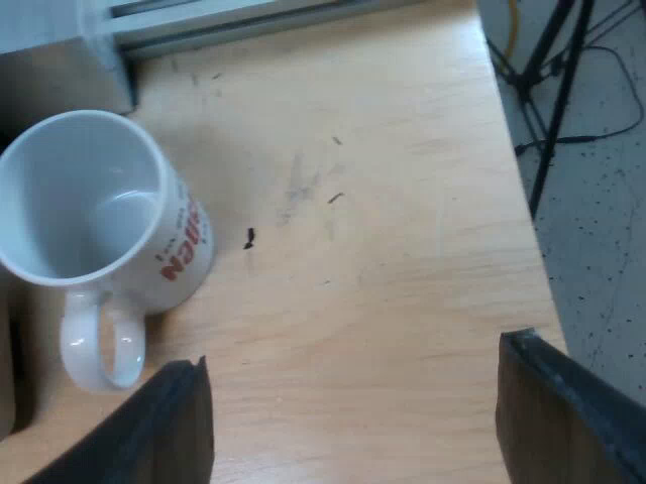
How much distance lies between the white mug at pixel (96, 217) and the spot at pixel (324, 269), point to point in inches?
5.2 inches
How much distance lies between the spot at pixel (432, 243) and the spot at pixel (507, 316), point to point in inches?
2.3 inches
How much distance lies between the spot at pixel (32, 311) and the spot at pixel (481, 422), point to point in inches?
10.1 inches
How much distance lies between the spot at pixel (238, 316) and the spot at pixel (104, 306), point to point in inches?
3.0 inches
